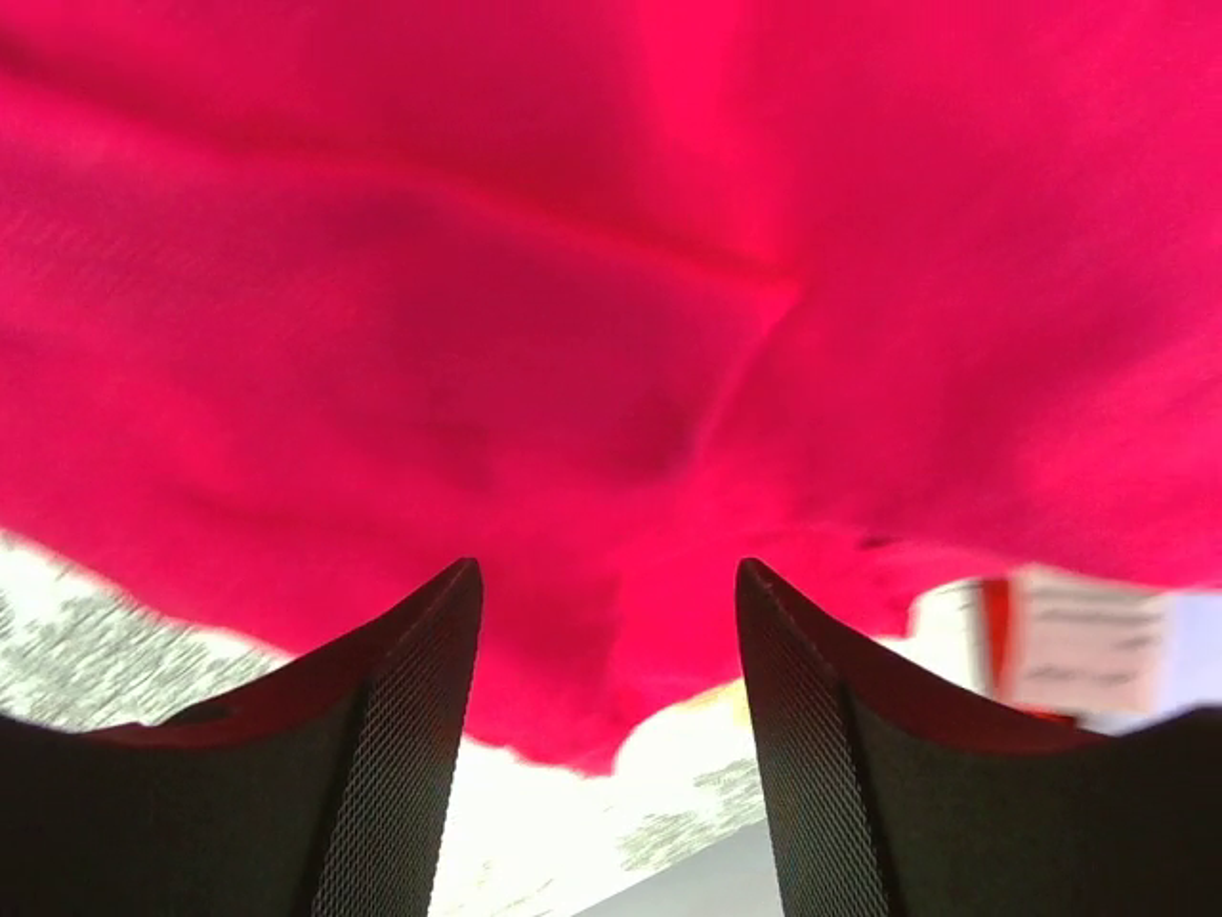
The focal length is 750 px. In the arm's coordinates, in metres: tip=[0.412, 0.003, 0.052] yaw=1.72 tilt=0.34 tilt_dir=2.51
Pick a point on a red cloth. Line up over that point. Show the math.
Red cloth: at (600, 297)
Going straight down, the gripper lands at: (585, 507)
Error right in the picture ≈ 0.004 m
Error up in the picture ≈ 0.047 m
Picture right, in the arm's axes = (cos(yaw), sin(yaw)) = (cos(1.72), sin(1.72)) = (-0.149, 0.989)
Picture up, in the arm's axes = (-sin(yaw), cos(yaw)) = (-0.989, -0.149)
Move = error right × picture right + error up × picture up = 0.004 × (-0.149, 0.989) + 0.047 × (-0.989, -0.149) = (-0.047, -0.003) m
Goal = tip + move = (0.412, 0.003) + (-0.047, -0.003) = (0.365, 0.000) m
Length of the move = √((-0.047)² + (-0.003)²) = 0.047 m
Lined up before moving (within 0.02 m)? 0.047 ≥ 0.02, so no
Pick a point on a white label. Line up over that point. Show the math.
White label: at (1089, 644)
Going straight down, the gripper lands at: (585, 507)
Error right in the picture ≈ 0.082 m
Error up in the picture ≈ -0.004 m
Picture right, in the arm's axes = (cos(yaw), sin(yaw)) = (cos(1.72), sin(1.72)) = (-0.149, 0.989)
Picture up, in the arm's axes = (-sin(yaw), cos(yaw)) = (-0.989, -0.149)
Move = error right × picture right + error up × picture up = 0.082 × (-0.149, 0.989) + (-0.004) × (-0.989, -0.149) = (-0.008, 0.082) m
Goal = tip + move = (0.412, 0.003) + (-0.008, 0.082) = (0.404, 0.085) m
Length of the move = √((-0.008)² + 0.082²) = 0.082 m
Lined up before moving (within 0.02 m)? 0.082 ≥ 0.02, so no
